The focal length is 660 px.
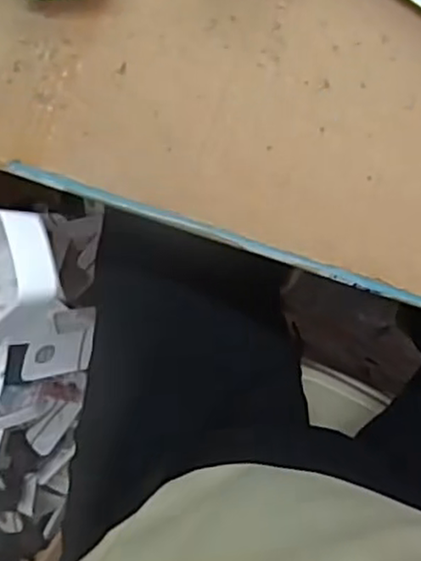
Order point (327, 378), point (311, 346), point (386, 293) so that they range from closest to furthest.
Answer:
point (386, 293), point (327, 378), point (311, 346)

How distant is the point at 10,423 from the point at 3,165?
0.504 m

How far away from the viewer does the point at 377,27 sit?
0.368 metres

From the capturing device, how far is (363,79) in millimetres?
367

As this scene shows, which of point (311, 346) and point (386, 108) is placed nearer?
point (386, 108)

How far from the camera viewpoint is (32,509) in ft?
2.828

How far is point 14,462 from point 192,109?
0.609 metres

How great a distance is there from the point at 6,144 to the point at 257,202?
0.485 ft

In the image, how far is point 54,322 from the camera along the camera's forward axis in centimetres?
91.3

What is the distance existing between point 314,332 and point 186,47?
0.751 metres

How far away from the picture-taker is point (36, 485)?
853mm

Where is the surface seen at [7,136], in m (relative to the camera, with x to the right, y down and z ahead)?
(-0.116, -0.083, 0.388)

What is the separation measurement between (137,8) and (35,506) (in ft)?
2.156

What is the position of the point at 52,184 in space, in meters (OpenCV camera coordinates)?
(-0.089, -0.055, 0.385)

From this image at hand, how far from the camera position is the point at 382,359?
1.045 m

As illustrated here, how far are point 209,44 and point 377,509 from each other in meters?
0.287

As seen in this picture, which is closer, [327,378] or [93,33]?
[93,33]

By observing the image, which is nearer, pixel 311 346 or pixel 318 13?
pixel 318 13

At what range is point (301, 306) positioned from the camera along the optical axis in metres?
1.075

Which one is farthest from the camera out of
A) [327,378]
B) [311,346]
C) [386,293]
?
[311,346]

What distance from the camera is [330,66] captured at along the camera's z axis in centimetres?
37.1

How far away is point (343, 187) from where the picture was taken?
367mm

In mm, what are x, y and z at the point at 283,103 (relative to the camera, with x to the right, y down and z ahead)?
(42, -102, 372)
